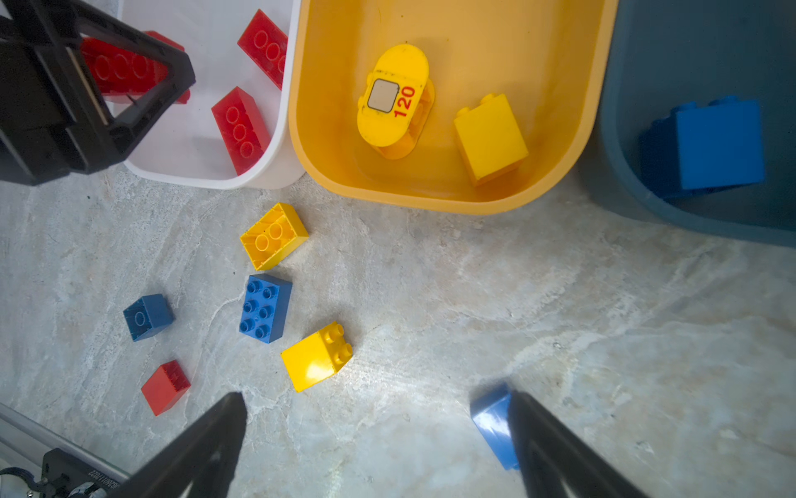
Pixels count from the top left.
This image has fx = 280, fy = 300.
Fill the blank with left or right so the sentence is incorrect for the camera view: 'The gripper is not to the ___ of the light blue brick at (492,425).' left
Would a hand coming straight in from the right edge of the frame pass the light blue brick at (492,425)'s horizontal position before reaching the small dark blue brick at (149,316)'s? yes
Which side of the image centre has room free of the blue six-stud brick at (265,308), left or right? right
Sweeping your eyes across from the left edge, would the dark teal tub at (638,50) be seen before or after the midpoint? after
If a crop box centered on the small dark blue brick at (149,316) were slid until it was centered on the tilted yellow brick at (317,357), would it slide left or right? right
